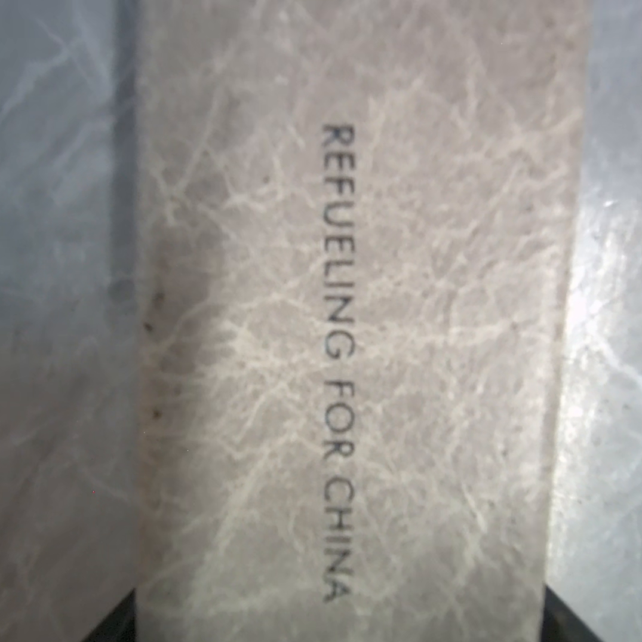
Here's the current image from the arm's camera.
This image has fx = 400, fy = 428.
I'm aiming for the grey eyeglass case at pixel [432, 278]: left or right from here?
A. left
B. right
B. right

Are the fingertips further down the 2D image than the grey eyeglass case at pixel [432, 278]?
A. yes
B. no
A. yes

